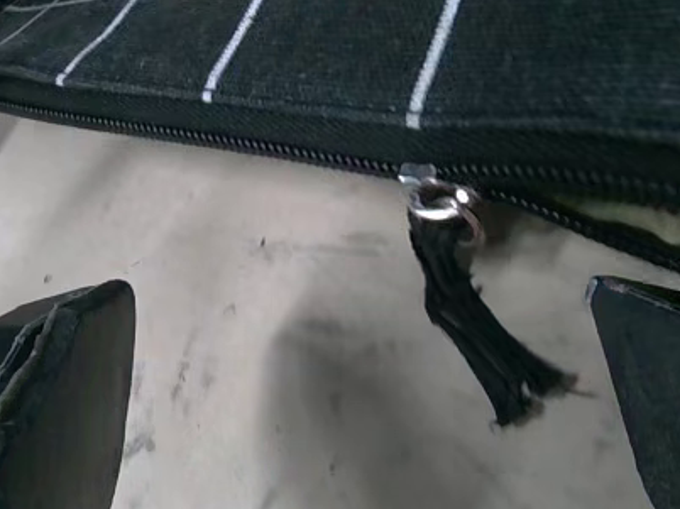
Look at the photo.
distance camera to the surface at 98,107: 136 millimeters.
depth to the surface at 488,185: 97 millimeters.
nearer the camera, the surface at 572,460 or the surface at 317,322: The surface at 572,460.
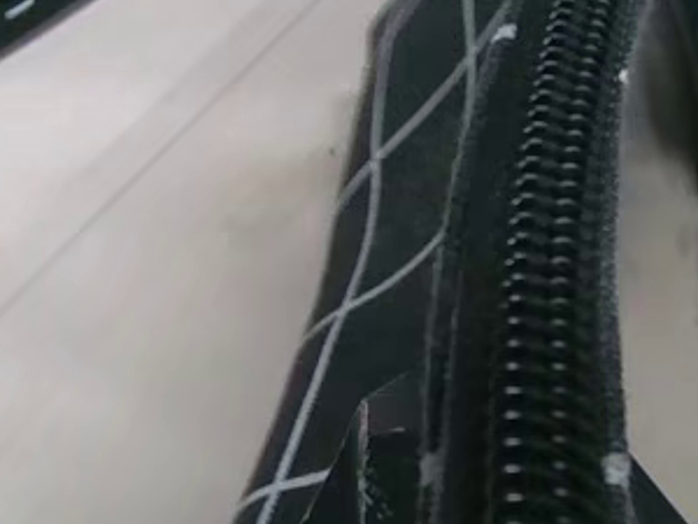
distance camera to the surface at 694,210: 186 millimeters.
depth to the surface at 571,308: 63 millimeters.
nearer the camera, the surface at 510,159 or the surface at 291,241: The surface at 510,159.
